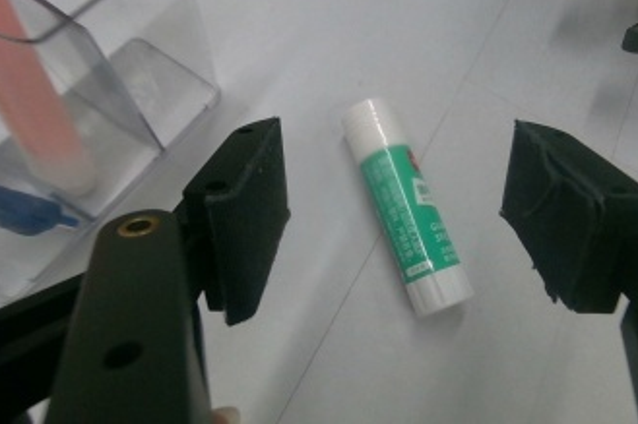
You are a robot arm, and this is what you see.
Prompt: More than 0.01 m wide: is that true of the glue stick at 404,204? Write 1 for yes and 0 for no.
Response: 1

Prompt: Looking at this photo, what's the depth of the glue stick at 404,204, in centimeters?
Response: Looks like 17.5 cm.

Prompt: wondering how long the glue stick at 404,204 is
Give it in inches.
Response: close to 3.8 in

